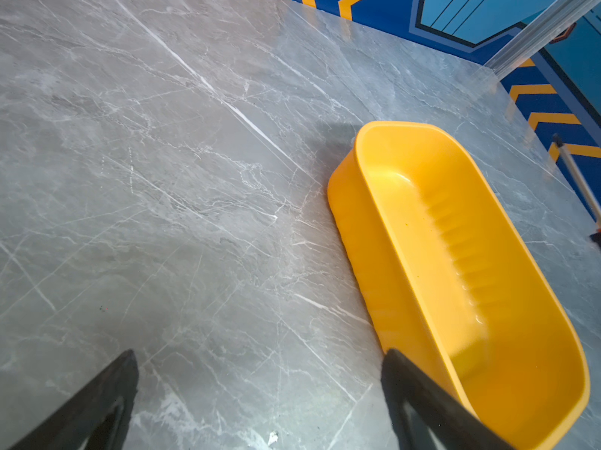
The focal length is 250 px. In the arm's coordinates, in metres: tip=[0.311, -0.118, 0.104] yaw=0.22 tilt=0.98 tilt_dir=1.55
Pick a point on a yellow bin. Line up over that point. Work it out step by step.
Yellow bin: pixel (462, 303)
Spot straight below the gripper: (215, 363)
Offset right in the picture ~ 0.261 m
Offset up in the picture ~ 0.050 m
Picture right, in the arm's axes = (cos(yaw), sin(yaw)) = (cos(0.22), sin(0.22)) = (0.976, 0.218)
Picture up, in the arm's axes = (-sin(yaw), cos(yaw)) = (-0.218, 0.976)
Move = offset right * picture right + offset up * picture up = 0.261 * (0.976, 0.218) + 0.050 * (-0.218, 0.976) = (0.244, 0.106) m
Goal = tip + move = (0.311, -0.118) + (0.244, 0.106) = (0.555, -0.012) m
Distance to move = sqrt(0.244**2 + 0.106**2) = 0.266 m
Lined up before moving (within 0.02 m)? 0.266 >= 0.02, so no
